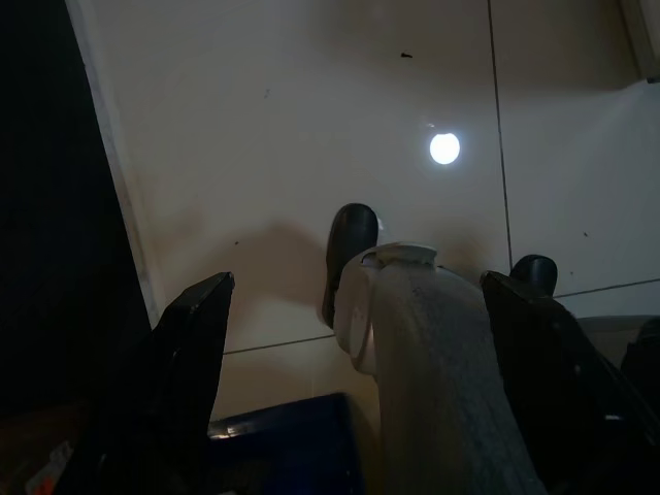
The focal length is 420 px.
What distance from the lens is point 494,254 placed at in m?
0.655

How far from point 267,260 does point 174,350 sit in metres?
0.573

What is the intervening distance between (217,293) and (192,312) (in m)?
0.017

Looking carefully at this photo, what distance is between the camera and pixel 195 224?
0.632 m

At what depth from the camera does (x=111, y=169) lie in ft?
2.007

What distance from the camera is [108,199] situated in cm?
62.0

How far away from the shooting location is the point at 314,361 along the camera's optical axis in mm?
672

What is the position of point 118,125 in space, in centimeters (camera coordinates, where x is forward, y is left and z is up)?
(60.1, 31.1, 17.4)

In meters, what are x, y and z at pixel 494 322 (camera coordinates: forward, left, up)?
(0.104, -0.040, -0.019)

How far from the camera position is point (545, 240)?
652 mm

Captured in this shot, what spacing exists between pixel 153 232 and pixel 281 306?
0.225 meters

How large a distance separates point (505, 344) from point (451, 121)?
578 millimetres

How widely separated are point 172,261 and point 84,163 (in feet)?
0.622

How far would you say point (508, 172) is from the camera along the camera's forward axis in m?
0.633

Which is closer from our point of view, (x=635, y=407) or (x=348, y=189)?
(x=635, y=407)

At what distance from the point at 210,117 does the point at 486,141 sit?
409 millimetres

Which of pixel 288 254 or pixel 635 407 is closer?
pixel 635 407

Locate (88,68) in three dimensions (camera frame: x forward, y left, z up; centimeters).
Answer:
(58.5, 34.5, 24.9)

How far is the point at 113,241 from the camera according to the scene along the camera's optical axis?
24.89 inches

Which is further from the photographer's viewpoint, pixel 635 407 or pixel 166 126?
pixel 166 126

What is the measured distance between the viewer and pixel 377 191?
63.0 cm
